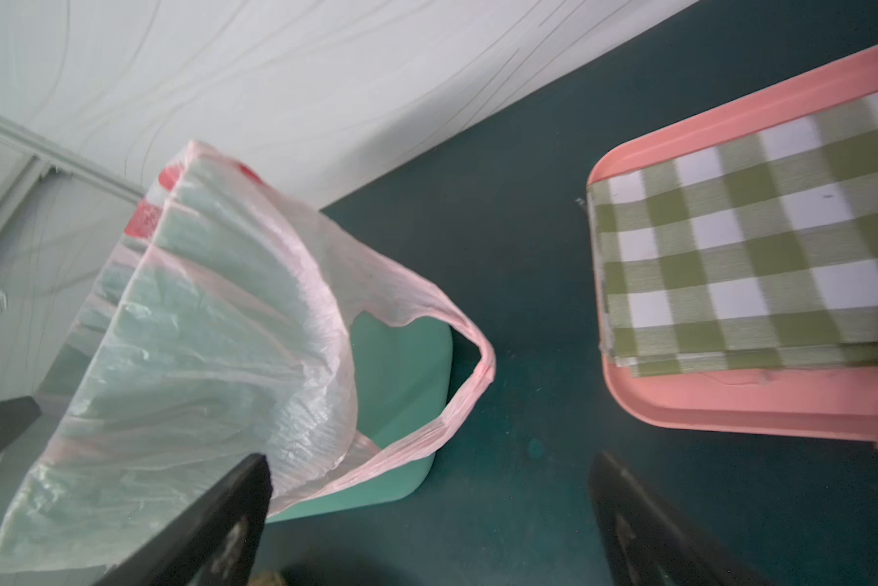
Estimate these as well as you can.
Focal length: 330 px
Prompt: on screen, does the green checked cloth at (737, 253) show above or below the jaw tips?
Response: above

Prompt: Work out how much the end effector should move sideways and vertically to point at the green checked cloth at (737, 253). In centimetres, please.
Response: right by 20.6, up by 0.8

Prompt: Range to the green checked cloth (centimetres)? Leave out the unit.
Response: 21.9

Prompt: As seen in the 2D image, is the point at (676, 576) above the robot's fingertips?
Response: no

